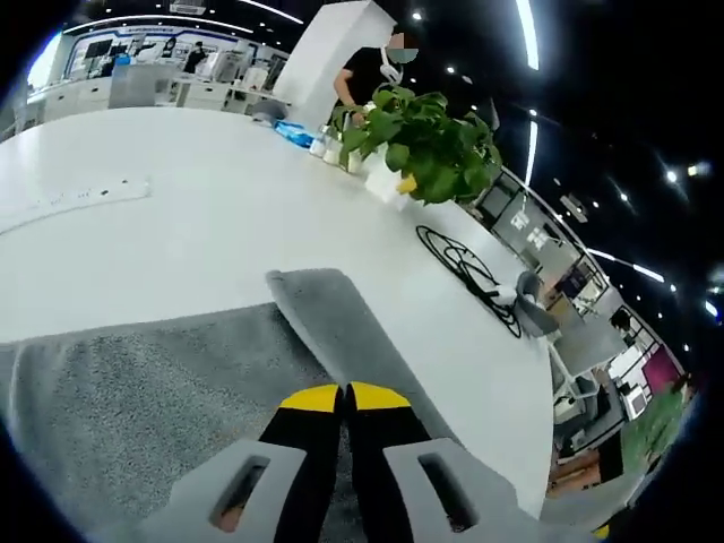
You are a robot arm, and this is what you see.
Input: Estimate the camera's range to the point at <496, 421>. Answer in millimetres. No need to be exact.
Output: 197 mm.
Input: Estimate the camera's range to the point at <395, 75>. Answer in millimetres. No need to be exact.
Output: 1188 mm.
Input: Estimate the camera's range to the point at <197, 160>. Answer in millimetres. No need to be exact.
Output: 283 mm.
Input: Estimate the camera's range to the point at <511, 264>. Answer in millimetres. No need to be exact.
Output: 978 mm.
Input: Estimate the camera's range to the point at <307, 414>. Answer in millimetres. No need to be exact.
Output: 80 mm.
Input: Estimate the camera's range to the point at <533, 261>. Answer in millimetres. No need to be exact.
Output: 4481 mm.
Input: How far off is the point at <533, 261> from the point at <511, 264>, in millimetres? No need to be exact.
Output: 4852 mm.
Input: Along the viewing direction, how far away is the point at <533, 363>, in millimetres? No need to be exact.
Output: 351 mm.
